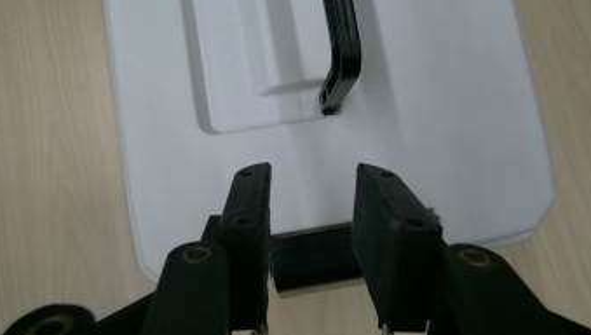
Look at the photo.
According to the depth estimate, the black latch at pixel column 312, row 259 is 0.15 meters from the camera.
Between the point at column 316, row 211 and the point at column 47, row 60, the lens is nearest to the point at column 316, row 211.
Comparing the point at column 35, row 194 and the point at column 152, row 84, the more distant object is the point at column 35, row 194.
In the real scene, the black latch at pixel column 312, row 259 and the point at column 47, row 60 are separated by 0.29 meters, point to point.
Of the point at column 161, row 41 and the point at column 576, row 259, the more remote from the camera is the point at column 576, row 259.
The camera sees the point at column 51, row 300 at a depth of 0.28 meters.
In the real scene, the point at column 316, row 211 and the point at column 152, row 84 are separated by 0.09 meters, point to point.
